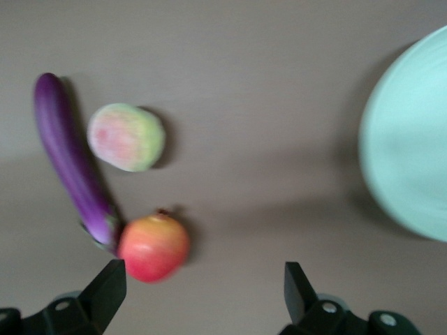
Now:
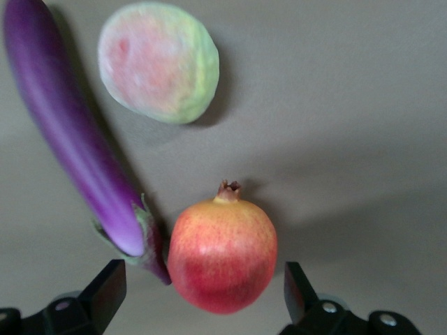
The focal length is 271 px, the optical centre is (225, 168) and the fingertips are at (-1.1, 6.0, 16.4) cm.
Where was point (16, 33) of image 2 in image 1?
[41, 102]
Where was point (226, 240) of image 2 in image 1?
[153, 244]
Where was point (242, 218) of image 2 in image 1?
[164, 232]
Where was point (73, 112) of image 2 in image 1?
[73, 154]
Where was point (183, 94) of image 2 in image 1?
[136, 162]
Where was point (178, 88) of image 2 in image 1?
[133, 159]
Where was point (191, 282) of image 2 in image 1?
[132, 265]
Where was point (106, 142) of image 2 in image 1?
[93, 171]
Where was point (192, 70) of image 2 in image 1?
[142, 150]
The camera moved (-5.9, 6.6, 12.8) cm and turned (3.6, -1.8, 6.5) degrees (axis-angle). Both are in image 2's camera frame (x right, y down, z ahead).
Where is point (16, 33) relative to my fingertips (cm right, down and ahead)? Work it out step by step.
In image 1: (41, 102)
Lens distortion: small
Corrected for the turn = (41, 102) rotated by (-3.6, 1.8, -6.5) degrees = (50, 141)
Shift in y = 141 − 33 = 108 px
Pixels from centre = 141 − 168 = -27 px
Depth = (focal length × move down − pixels from centre × move ahead) ÷ shift = (271 × 6.6 − (-27) × 12.8) ÷ 108 = (1788.6 − (-345.6)) ÷ 108 = 2134.2 ÷ 108 = 19.8 cm
Right of the camera ≈ -15.4 cm
Down from the camera ≈ -10.0 cm
From the fingertips = (right, down, depth) − fingertips = (-15.4, -10.0, 19.8) − (-1.1, 6.0, 16.4) = (-14.3, -16.0, 3.4) cm
If I closed now, would that point be between the fingertips? no
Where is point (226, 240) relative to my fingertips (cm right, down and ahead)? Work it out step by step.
In image 1: (153, 244)
Lens distortion: small
Corrected for the turn = (153, 244) rotated by (-3.6, 1.8, -6.5) degrees = (171, 269)
Shift in x = 171 − 226 = -55 px
Pixels from centre = 171 − 225 = -54 px
Depth = (focal length × move right − pixels from centre × move ahead) ÷ shift = (271 × (-5.9) − (-54) × 12.8) ÷ (-55) = (-1598.9 − (-691.2)) ÷ (-55) = -907.7 ÷ (-55) = 16.5 cm
Right of the camera = (x − centre x) × depth ÷ focal length = (226 − 225) × 16.5 ÷ 271 = 0.1 cm
Down from the camera = (y − centre y) × depth ÷ focal length = (240 − 168) × 16.5 ÷ 271 = 4.4 cm
From the fingertips = (right, down, depth) − fingertips = (0.1, 4.4, 16.5) − (-1.1, 6.0, 16.4) = (1.2, -1.6, 0.1) cm
If I closed now, would that point be between the fingertips? maybe
